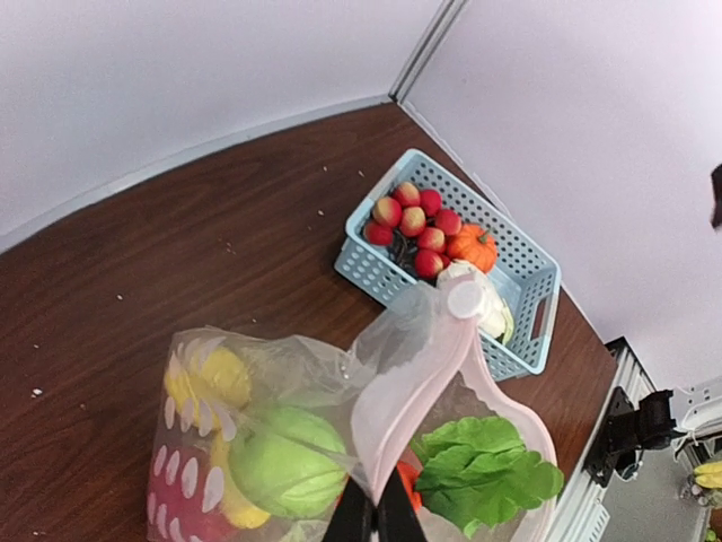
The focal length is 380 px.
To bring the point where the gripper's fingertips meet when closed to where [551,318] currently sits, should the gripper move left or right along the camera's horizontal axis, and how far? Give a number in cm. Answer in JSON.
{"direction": "right", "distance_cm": 24.2}

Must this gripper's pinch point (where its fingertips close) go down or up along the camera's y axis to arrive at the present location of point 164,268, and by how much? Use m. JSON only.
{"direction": "up", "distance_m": 0.069}

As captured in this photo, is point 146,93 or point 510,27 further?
point 510,27

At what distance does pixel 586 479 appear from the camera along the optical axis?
18.83 inches

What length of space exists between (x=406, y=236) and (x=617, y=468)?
542 mm

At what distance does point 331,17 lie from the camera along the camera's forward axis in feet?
1.48

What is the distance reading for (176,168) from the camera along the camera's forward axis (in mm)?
446

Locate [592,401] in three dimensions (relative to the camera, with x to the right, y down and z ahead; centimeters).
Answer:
(38.4, 20.5, 55.8)

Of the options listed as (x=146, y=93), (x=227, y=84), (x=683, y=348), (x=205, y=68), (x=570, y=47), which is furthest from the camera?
(x=683, y=348)

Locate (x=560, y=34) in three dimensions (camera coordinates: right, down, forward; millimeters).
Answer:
(317, -415, 487)

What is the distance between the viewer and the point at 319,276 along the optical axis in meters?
0.46

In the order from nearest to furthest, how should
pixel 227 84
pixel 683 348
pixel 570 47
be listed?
pixel 227 84
pixel 570 47
pixel 683 348

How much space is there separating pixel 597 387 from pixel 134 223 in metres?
0.76

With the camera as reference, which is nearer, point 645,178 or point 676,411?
point 676,411

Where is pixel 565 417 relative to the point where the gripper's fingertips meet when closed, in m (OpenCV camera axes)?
(0.306, 0.158, 0.425)

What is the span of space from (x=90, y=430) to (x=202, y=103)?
41.1 cm

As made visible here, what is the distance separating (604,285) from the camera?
65.0 cm

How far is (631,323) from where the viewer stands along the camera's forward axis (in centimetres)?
64.1

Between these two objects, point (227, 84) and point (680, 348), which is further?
point (680, 348)

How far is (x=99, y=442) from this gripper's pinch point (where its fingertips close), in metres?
0.33

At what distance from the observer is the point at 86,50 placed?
0.25 metres

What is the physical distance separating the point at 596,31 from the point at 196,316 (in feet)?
2.32

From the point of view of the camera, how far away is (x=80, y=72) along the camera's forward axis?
26.2cm

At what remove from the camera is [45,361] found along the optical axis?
0.928 feet

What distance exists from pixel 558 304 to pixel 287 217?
19.36 inches

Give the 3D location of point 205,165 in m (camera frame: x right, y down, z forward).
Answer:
(-0.225, -0.160, 0.469)

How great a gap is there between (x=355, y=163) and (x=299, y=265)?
219 mm
